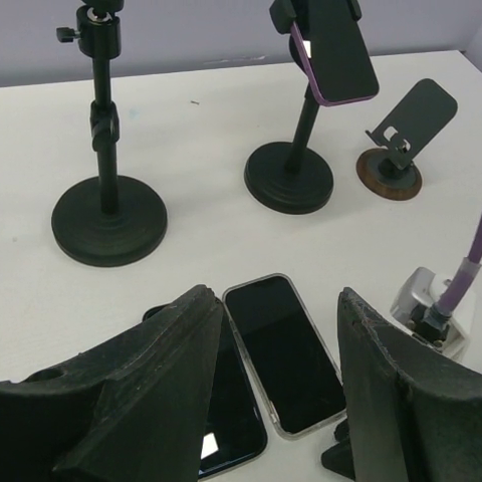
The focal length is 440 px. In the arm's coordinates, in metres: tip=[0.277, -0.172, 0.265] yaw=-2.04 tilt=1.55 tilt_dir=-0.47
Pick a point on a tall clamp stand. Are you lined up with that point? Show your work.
Tall clamp stand: at (107, 220)
Where the gripper would land if lowered straight down: (218, 454)
Gap right in the image ≈ -0.134 m
Gap up in the image ≈ 0.205 m
Image right, in the arm's axes = (cos(yaw), sin(yaw)) = (cos(-2.04), sin(-2.04)) = (-0.452, -0.892)
Image up, in the arm's axes = (-sin(yaw), cos(yaw)) = (0.892, -0.452)
Move = gap right × image right + gap up × image up = -0.134 × (-0.452, -0.892) + 0.205 × (0.892, -0.452) = (0.243, 0.027) m
Target = tip + move = (0.277, -0.172) + (0.243, 0.027) = (0.520, -0.145) m
Length of the move = √(0.243² + 0.027²) = 0.244 m
Lined up (within 0.02 m)? 0.244 ≥ 0.02, so no
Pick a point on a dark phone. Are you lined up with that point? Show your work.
Dark phone: at (335, 62)
Where the gripper would land if lowered straight down: (218, 454)
Gap right in the image ≈ 0.054 m
Gap up in the image ≈ 0.273 m
Image right, in the arm's axes = (cos(yaw), sin(yaw)) = (cos(-2.04), sin(-2.04)) = (-0.452, -0.892)
Image up, in the arm's axes = (-sin(yaw), cos(yaw)) = (0.892, -0.452)
Move = gap right × image right + gap up × image up = 0.054 × (-0.452, -0.892) + 0.273 × (0.892, -0.452) = (0.219, -0.172) m
Target = tip + move = (0.277, -0.172) + (0.219, -0.172) = (0.496, -0.344) m
Length of the move = √(0.219² + (-0.172)²) = 0.278 m
Lined up (within 0.02 m)? 0.278 ≥ 0.02, so no
